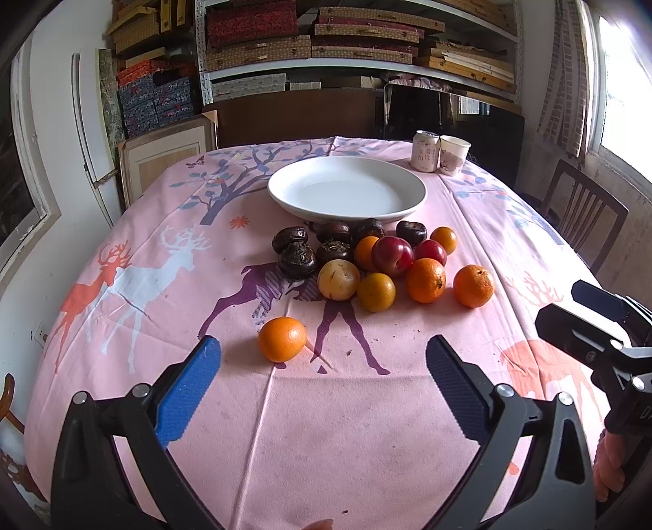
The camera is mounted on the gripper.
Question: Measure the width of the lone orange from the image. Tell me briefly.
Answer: Maybe 40 millimetres.

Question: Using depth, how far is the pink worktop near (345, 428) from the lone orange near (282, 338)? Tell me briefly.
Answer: I'd say 83 millimetres.

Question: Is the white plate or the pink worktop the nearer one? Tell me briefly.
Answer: That's the pink worktop.

